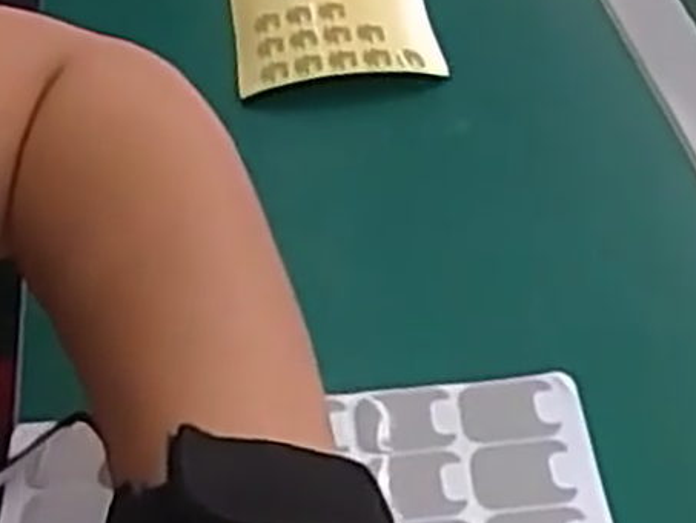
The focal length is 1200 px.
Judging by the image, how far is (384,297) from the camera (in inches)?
24.30

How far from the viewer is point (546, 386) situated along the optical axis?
1.426 ft

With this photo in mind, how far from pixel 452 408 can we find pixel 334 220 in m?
0.20

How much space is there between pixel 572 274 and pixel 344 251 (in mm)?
116

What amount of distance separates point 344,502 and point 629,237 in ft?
1.15

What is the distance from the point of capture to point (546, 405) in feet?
1.41

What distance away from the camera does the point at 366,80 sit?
585 mm

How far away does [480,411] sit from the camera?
1.416 feet

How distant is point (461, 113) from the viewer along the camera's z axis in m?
0.59

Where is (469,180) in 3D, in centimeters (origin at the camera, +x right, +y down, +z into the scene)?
(6.1, -4.0, 59.9)

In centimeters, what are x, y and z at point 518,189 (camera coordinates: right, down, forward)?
(8.5, -3.6, 59.5)

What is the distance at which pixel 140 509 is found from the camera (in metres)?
0.26

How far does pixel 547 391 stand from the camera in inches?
17.08

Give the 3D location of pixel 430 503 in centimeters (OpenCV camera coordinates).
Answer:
(2.8, 8.0, 40.8)

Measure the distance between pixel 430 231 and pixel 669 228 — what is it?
118 millimetres

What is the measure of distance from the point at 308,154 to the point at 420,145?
0.184 feet

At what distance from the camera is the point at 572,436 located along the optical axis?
42.0 cm

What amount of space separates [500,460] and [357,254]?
0.22m
